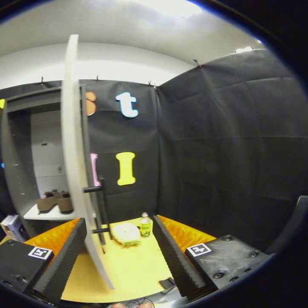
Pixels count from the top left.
If I'm looking through this camera, how far away is pixel <132, 237>?
(a) 33.8 cm (b) 69.9 cm
Answer: b
Estimate how far pixel <147, 176> lies from the cabinet at <17, 171> in the physical scene.
(a) 64.7 cm (b) 196.8 cm (c) 112.9 cm
Answer: c
Which is nearer to us in this shot, pixel <96, 166> or the cabinet at <17, 171>?
(a) pixel <96, 166> (b) the cabinet at <17, 171>
Answer: b
Distance of pixel <142, 85> from the lens?
(a) 140.0 cm (b) 89.7 cm
Answer: a
Determine whether pixel <105, 177> is positioned at a distance of less than 70 cm from the camera.
(a) No (b) Yes
Answer: a
